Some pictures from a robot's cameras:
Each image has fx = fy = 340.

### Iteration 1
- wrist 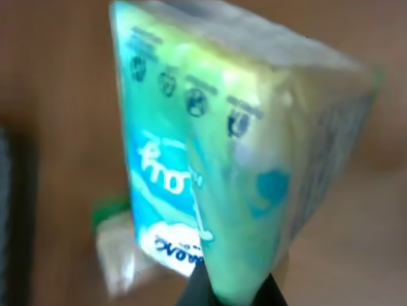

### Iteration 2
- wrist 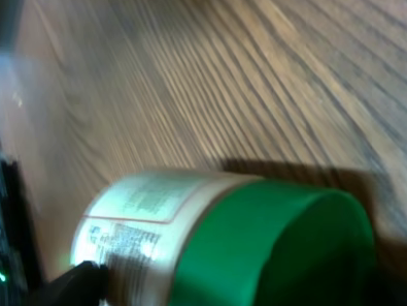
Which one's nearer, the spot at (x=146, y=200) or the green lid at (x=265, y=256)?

green lid at (x=265, y=256)

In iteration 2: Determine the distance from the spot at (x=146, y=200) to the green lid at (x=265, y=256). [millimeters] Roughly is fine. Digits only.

45

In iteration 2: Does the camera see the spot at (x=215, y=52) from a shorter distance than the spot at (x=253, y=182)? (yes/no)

No

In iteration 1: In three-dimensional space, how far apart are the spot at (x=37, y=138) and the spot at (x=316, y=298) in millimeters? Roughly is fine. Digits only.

465

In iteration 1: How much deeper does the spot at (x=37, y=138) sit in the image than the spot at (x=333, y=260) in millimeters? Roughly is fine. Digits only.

279

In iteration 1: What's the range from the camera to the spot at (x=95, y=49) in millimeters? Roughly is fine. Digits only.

468

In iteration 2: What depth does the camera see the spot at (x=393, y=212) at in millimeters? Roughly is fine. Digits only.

99

